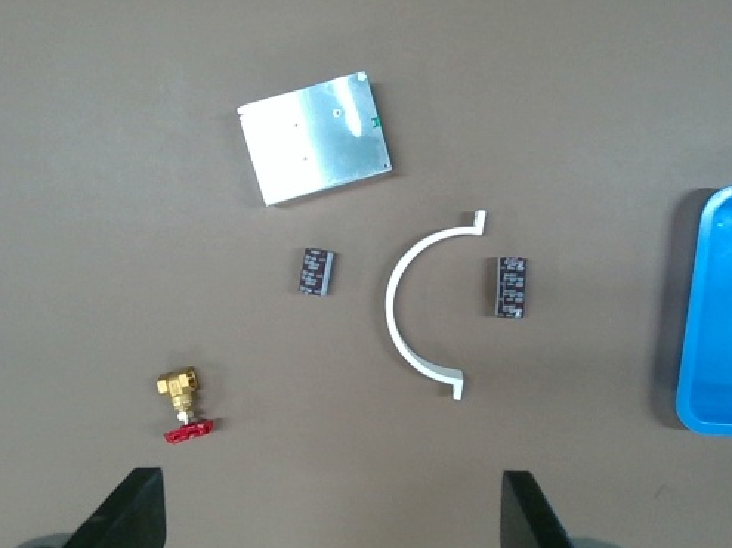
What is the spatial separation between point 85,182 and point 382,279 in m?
0.33

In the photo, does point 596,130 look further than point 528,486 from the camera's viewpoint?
Yes

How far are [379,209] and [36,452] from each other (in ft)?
1.54

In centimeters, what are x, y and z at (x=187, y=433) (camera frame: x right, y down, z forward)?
(-19.1, 17.1, 60.8)

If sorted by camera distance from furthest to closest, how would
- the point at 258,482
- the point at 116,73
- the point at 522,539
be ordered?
the point at 258,482 → the point at 116,73 → the point at 522,539

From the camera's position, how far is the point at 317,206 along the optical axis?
1.995ft

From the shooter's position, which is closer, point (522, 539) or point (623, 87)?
point (522, 539)

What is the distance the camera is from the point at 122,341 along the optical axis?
0.62 metres

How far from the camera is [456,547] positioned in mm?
647

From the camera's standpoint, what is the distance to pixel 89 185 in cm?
60.6

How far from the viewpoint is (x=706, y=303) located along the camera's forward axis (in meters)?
0.61

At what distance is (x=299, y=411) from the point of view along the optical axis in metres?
0.63

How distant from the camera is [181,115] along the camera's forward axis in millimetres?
598

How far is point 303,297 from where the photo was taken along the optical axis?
618 mm

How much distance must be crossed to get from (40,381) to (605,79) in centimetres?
68.8

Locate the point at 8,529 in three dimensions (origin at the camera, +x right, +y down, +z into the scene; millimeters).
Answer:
(-409, 293, 645)

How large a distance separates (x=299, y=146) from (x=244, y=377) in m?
0.26

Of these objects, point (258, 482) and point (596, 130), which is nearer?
point (596, 130)

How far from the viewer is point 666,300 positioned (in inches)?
24.26

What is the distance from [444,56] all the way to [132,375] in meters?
0.48

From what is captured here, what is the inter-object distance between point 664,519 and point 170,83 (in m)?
0.72

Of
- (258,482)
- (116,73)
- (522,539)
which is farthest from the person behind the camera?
(258,482)

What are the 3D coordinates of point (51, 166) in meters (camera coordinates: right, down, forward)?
(-0.332, -0.114, 0.604)
